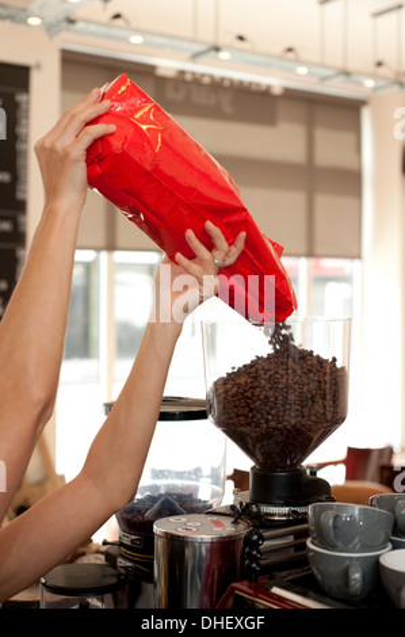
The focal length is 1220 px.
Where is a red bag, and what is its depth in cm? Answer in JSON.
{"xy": [184, 199], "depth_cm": 142.5}
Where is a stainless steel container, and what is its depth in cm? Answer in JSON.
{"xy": [195, 559], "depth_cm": 144.5}
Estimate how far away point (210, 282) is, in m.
1.438
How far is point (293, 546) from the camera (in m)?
1.493
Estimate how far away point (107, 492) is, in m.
1.503
